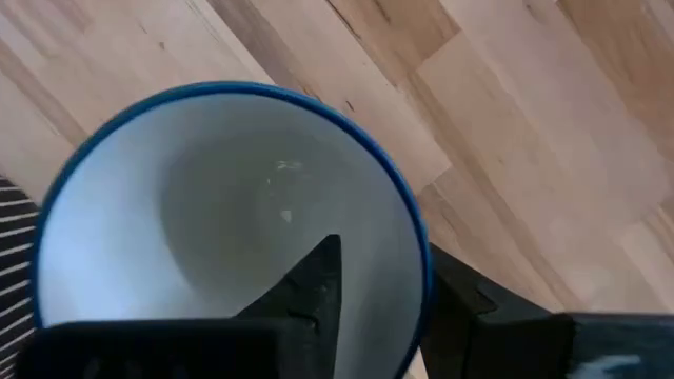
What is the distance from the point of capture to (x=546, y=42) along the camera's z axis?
17.1 cm

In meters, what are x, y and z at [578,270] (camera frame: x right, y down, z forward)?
(0.128, 0.043, 0.184)

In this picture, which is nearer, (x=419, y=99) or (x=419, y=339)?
(x=419, y=339)

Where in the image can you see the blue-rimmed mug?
(226, 216)

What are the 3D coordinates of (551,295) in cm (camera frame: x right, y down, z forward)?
(11.4, 5.7, 18.6)

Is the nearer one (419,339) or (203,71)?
(419,339)

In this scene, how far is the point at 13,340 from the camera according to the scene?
0.148m

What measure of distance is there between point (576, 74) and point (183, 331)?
207mm

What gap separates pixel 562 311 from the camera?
187 millimetres

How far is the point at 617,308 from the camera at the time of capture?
18.7 cm

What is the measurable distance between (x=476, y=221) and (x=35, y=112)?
0.232 m

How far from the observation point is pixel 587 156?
17.7 centimetres

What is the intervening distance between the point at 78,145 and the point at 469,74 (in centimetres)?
20.1

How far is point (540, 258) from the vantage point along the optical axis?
0.183 metres

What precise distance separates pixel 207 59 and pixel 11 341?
15.3 cm

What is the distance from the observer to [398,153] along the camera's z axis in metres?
0.176

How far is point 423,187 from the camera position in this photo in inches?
7.00

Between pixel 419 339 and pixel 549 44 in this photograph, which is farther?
pixel 549 44
